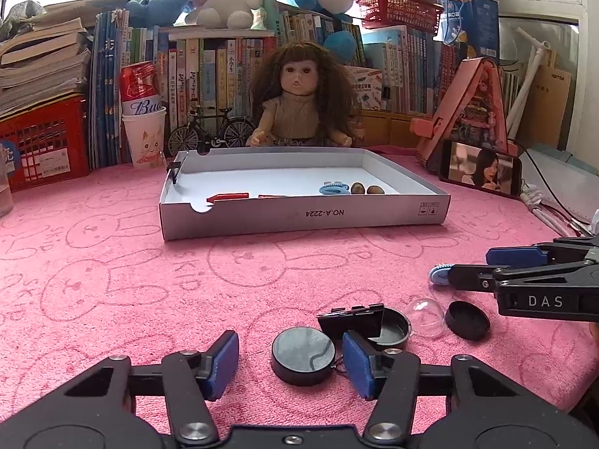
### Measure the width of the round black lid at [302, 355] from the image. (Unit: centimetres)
3 cm.

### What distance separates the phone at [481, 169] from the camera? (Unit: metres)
0.50 m.

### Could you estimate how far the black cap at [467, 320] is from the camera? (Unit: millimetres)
199 mm.

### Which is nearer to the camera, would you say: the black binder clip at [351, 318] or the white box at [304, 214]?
The black binder clip.

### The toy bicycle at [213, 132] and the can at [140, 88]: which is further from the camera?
The toy bicycle.

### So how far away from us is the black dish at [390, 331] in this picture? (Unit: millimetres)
184 mm.

